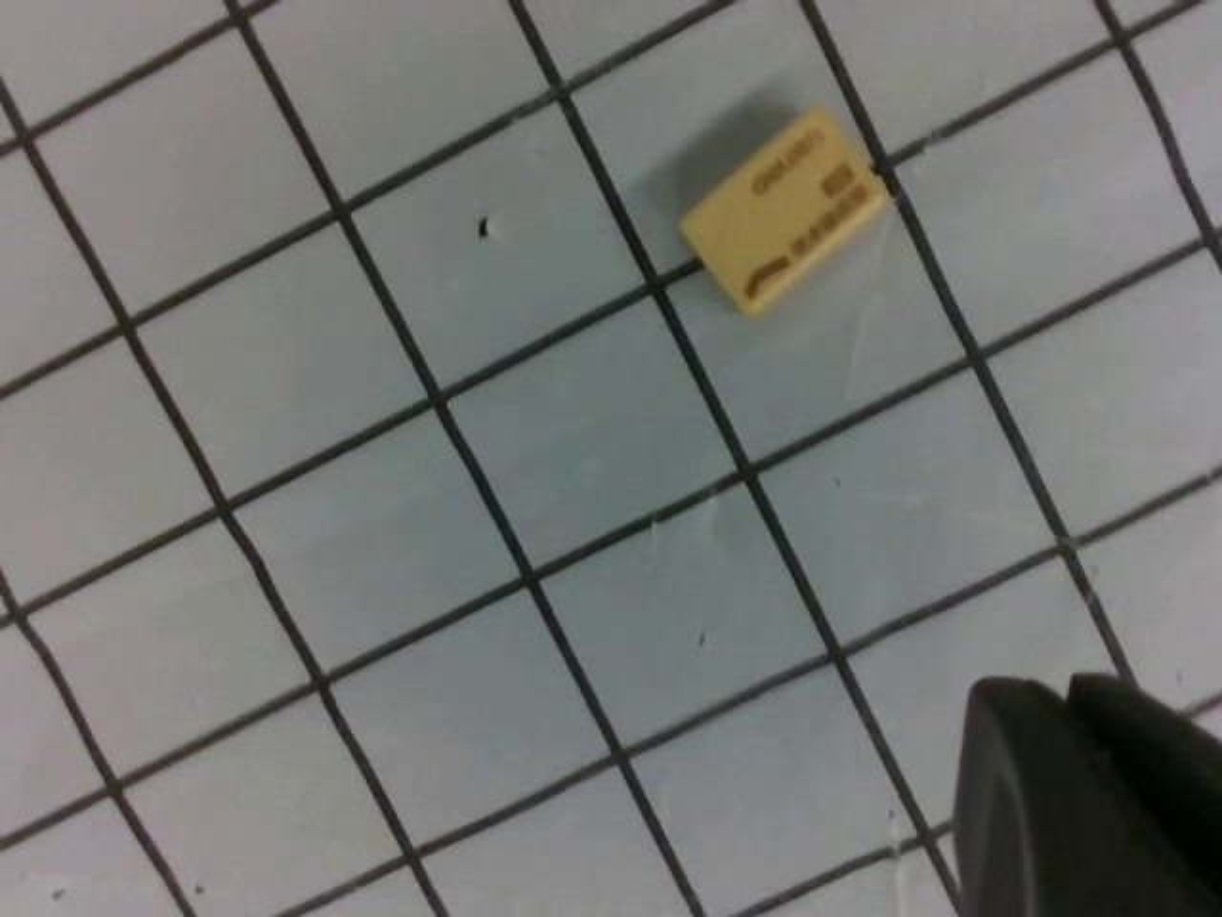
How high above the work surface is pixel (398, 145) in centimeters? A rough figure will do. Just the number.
0
